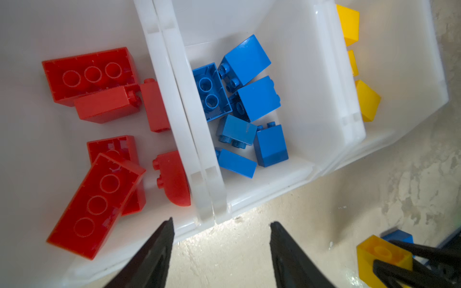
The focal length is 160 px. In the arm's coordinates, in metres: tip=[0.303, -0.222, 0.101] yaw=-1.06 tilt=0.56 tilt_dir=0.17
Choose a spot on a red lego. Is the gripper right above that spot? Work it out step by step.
Red lego: at (172, 180)
Spot straight below the gripper: (214, 217)
Offset right in the picture ≈ -0.032 m
Offset up in the picture ≈ 0.020 m
Picture right, in the arm's axes = (cos(yaw), sin(yaw)) = (cos(-1.06), sin(-1.06)) = (0.489, -0.872)
Picture up, in the arm's axes = (-sin(yaw), cos(yaw)) = (0.872, 0.489)
Move = offset right × picture right + offset up × picture up = -0.032 × (0.489, -0.872) + 0.020 × (0.872, 0.489) = (0.002, 0.038) m
New position = tip + move = (0.303, -0.222) + (0.002, 0.038) = (0.305, -0.184) m
Distance to move = √(0.002² + 0.038²) = 0.038 m
Lined up (within 0.02 m)? 0.038 ≥ 0.02, so no
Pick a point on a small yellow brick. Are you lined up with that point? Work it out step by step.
Small yellow brick: at (368, 97)
Spot straight below the gripper: (214, 217)
Offset right in the picture ≈ 0.192 m
Offset up in the picture ≈ 0.103 m
Picture right, in the arm's axes = (cos(yaw), sin(yaw)) = (cos(-1.06), sin(-1.06)) = (0.489, -0.872)
Picture up, in the arm's axes = (-sin(yaw), cos(yaw)) = (0.872, 0.489)
Move = offset right × picture right + offset up × picture up = 0.192 × (0.489, -0.872) + 0.103 × (0.872, 0.489) = (0.184, -0.117) m
New position = tip + move = (0.303, -0.222) + (0.184, -0.117) = (0.487, -0.339) m
Distance to move = √(0.184² + (-0.117)²) = 0.218 m
Lined up (within 0.02 m)? 0.218 ≥ 0.02, so no
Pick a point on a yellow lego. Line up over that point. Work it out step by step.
Yellow lego: at (375, 248)
Spot straight below the gripper: (214, 217)
Offset right in the picture ≈ 0.185 m
Offset up in the picture ≈ -0.057 m
Picture right, in the arm's axes = (cos(yaw), sin(yaw)) = (cos(-1.06), sin(-1.06)) = (0.489, -0.872)
Picture up, in the arm's axes = (-sin(yaw), cos(yaw)) = (0.872, 0.489)
Move = offset right × picture right + offset up × picture up = 0.185 × (0.489, -0.872) + (-0.057) × (0.872, 0.489) = (0.041, -0.189) m
New position = tip + move = (0.303, -0.222) + (0.041, -0.189) = (0.344, -0.411) m
Distance to move = √(0.041² + (-0.189)²) = 0.193 m
Lined up to begin with (within 0.02 m)? 0.193 ≥ 0.02, so no
